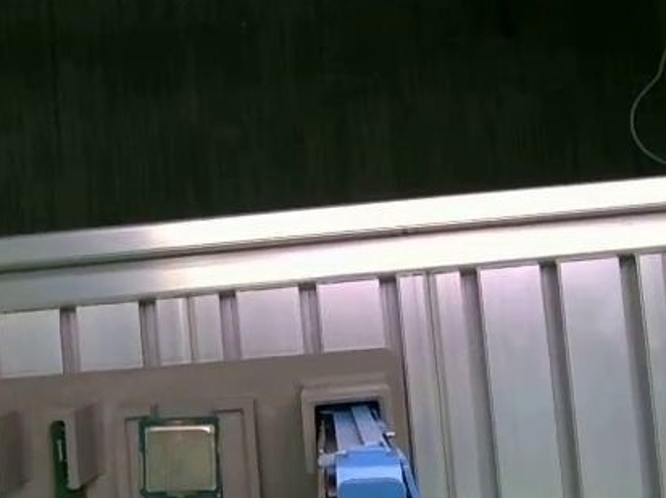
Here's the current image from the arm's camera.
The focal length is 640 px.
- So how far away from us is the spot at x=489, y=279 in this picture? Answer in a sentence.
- The spot at x=489, y=279 sits 0.313 meters from the camera.
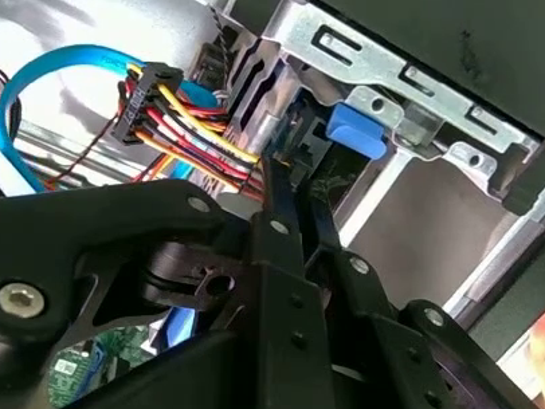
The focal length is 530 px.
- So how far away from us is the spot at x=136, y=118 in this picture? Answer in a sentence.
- The spot at x=136, y=118 sits 0.146 meters from the camera.
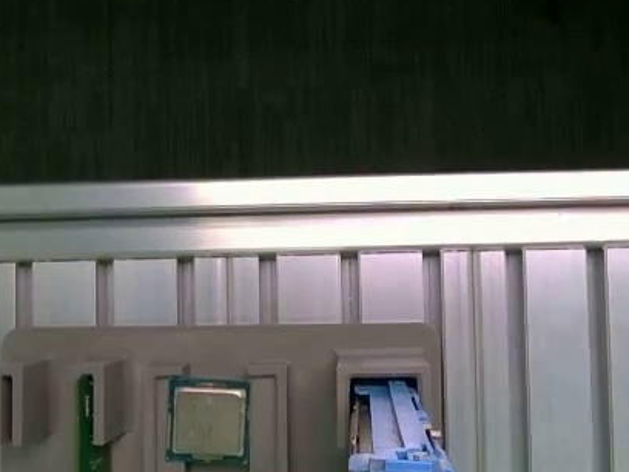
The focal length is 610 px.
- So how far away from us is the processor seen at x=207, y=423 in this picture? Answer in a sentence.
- The processor seen at x=207, y=423 sits 0.273 meters from the camera.
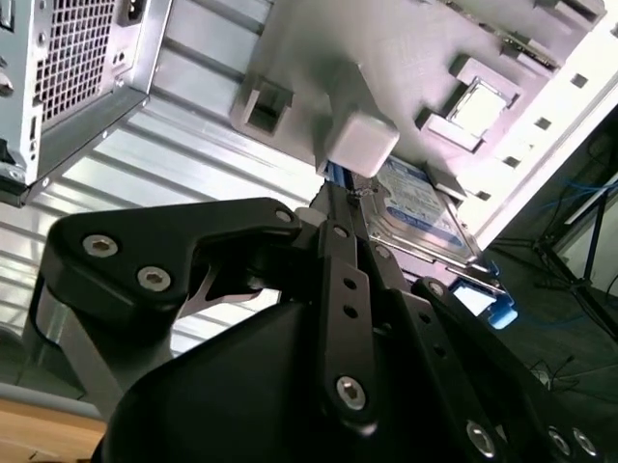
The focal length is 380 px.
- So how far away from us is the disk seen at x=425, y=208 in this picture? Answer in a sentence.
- The disk seen at x=425, y=208 sits 0.268 meters from the camera.
